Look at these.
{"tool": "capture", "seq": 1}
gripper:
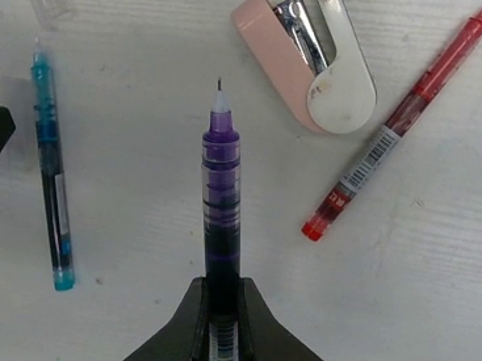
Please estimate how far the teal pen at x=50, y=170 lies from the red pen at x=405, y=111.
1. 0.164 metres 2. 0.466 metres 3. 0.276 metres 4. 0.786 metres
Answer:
1.
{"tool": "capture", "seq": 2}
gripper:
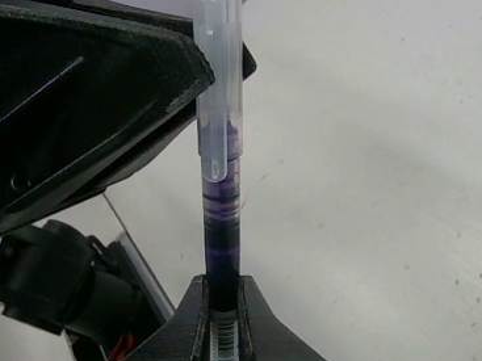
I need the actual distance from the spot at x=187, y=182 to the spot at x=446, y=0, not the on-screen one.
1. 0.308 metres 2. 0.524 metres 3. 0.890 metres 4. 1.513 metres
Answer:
1.
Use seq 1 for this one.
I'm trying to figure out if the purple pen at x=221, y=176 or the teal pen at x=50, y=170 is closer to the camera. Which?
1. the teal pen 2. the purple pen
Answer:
2.
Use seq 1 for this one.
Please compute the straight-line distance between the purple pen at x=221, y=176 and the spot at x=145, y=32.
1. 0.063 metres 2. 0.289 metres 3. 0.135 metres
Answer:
3.
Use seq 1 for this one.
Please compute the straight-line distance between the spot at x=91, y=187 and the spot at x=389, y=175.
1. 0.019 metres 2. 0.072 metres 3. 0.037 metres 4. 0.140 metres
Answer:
4.
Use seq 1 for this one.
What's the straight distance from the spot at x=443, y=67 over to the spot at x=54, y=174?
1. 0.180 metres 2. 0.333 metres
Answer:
1.
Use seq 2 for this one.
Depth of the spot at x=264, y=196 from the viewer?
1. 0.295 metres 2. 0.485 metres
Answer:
2.
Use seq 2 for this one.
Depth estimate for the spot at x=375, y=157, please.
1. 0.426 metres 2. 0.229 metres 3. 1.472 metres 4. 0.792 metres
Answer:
1.
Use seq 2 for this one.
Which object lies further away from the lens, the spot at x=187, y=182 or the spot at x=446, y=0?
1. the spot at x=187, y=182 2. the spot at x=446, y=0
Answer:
1.
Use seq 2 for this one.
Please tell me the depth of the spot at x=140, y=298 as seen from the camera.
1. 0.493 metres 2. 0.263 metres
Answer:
1.
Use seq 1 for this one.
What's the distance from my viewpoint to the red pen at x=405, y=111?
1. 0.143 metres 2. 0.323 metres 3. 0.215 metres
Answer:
3.
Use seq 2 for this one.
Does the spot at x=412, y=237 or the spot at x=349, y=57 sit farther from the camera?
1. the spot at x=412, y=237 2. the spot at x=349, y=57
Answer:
2.
